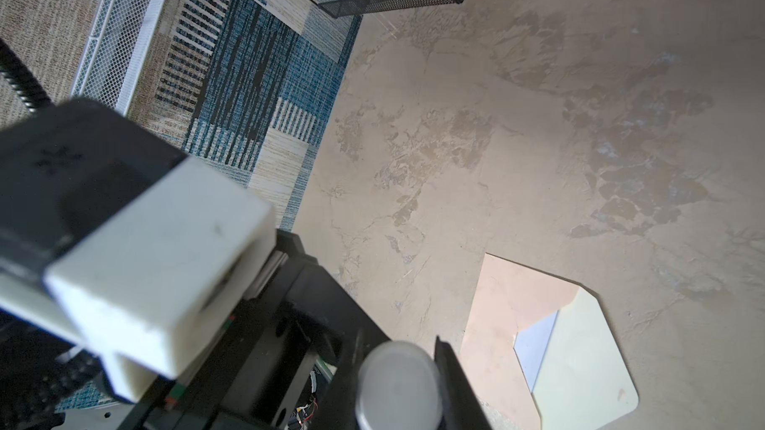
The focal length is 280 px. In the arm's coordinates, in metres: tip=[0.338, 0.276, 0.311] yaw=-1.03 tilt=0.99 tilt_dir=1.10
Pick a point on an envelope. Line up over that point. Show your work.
Envelope: pixel (543, 364)
Where the gripper would land: (394, 363)
Gap right in the picture ~ -0.028 m (measured in the arm's xy plane; from this camera angle, the point appears right of the landing spot)
Gap up in the picture ~ -0.044 m
Picture right, in the arm's axes = (cos(yaw), sin(yaw)) = (cos(-1.03), sin(-1.03)) = (0.515, -0.857)
Picture up, in the arm's axes = (-sin(yaw), cos(yaw)) = (0.857, 0.515)
Move = gap right * picture right + gap up * picture up = -0.028 * (0.515, -0.857) + (-0.044) * (0.857, 0.515) = (-0.052, 0.001) m
New position = tip + move = (0.338, 0.276) + (-0.052, 0.001) = (0.286, 0.277) m
Distance to move = sqrt((-0.052)**2 + 0.001**2) = 0.052 m
Lined up before the move (within 0.02 m)? 0.052 >= 0.02, so no
